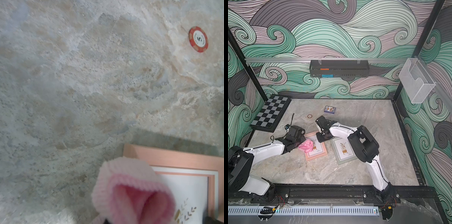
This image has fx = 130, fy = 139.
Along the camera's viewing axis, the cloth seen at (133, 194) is 7.4 cm out.
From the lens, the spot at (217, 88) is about 17.9 cm away.
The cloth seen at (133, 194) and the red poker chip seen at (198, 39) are 22.6 cm apart.
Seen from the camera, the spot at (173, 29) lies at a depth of 17.3 cm.
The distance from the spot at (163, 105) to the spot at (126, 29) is 10.0 cm.
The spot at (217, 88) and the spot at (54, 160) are 24.1 cm apart.
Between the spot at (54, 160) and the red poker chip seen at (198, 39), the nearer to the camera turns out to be the spot at (54, 160).
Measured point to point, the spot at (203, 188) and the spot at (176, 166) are 5.0 cm apart.
